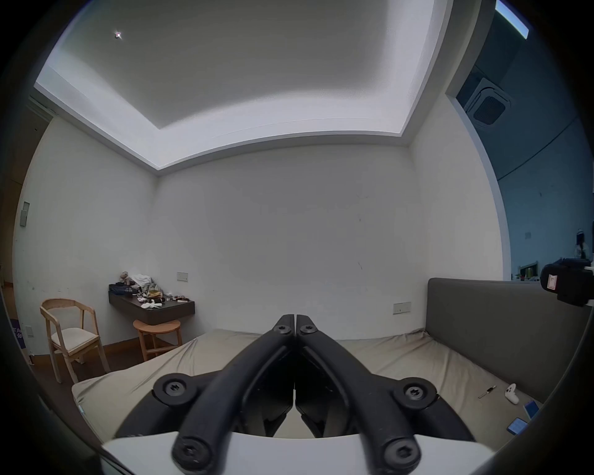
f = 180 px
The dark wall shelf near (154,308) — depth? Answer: Roughly 43.4in.
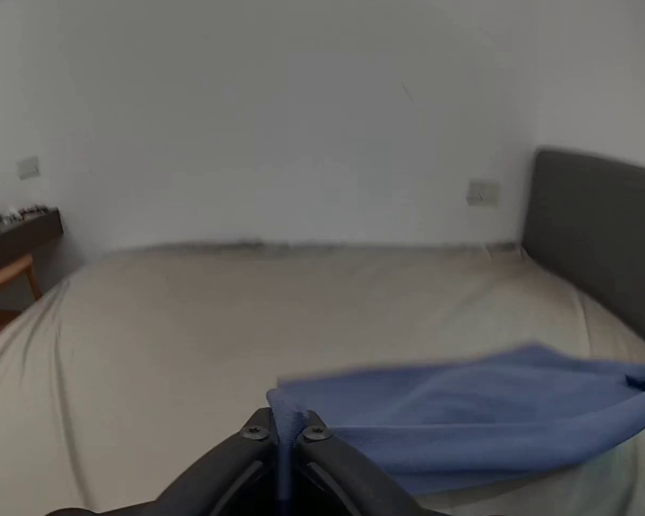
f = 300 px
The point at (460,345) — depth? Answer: Roughly 25.4in.
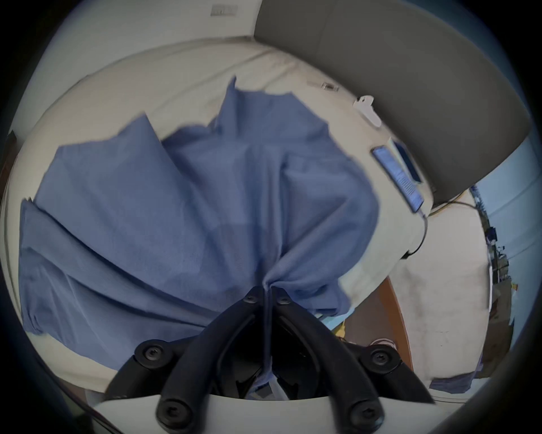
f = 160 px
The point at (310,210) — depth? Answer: Roughly 6.8in.
